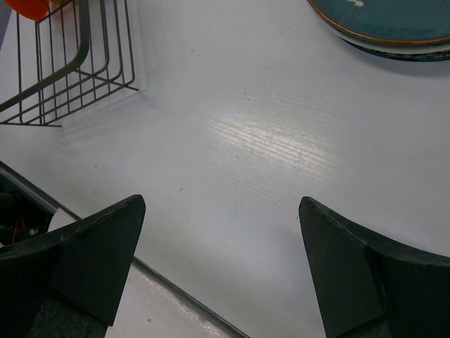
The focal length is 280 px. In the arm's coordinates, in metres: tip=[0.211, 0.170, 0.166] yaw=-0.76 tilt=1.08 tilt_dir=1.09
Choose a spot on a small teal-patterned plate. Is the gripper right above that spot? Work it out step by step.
Small teal-patterned plate: pixel (413, 22)
Where the gripper would land: (293, 204)
Gap right in the picture: about 0.112 m
Gap up in the picture: about 0.144 m
Picture right, in the arm's axes = (cos(yaw), sin(yaw)) = (cos(-0.76), sin(-0.76)) = (0.725, -0.689)
Picture up, in the arm's axes = (-sin(yaw), cos(yaw)) = (0.689, 0.725)
Move = gap right * picture right + gap up * picture up = 0.112 * (0.725, -0.689) + 0.144 * (0.689, 0.725) = (0.180, 0.027) m
Target = tip + move = (0.211, 0.170) + (0.180, 0.027) = (0.391, 0.197) m
Distance to move = sqrt(0.180^2 + 0.027^2) = 0.182 m
Lined up (within 0.02 m)? 0.182 >= 0.02, so no
